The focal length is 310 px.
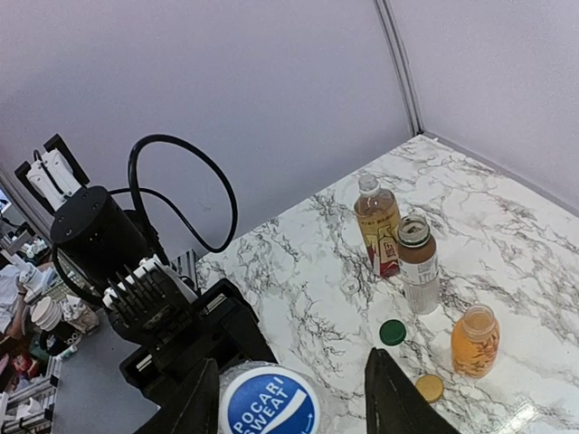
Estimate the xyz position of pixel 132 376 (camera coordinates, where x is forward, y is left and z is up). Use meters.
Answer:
(0.169, 0.097, -0.105)

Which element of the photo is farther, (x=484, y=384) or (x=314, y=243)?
(x=314, y=243)

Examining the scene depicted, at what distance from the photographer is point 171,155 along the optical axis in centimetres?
68.3

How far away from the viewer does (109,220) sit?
0.194 metres

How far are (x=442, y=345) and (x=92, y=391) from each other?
72.1 centimetres

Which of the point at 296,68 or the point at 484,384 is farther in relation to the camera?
the point at 296,68

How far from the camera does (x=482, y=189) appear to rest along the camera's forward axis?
55.2cm

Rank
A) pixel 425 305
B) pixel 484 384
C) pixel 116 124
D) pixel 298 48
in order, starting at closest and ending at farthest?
pixel 484 384 → pixel 425 305 → pixel 116 124 → pixel 298 48

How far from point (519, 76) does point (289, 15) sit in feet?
1.650

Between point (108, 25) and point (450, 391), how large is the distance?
0.871 m

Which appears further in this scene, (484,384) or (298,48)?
(298,48)

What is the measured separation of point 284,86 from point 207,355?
0.644m

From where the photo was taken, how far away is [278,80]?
682 mm

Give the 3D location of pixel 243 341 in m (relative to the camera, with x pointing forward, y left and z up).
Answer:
(0.182, 0.023, -0.078)

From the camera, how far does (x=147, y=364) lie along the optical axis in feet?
0.582

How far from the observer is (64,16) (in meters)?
0.452

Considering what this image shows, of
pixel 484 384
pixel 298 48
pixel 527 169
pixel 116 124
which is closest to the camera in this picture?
pixel 484 384

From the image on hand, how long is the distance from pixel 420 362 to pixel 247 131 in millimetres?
594

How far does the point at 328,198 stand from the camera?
75.0 cm

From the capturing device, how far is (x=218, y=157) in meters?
0.724

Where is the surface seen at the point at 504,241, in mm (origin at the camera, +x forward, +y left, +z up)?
(443, -384, -47)

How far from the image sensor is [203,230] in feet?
2.609

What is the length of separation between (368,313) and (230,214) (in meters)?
0.456
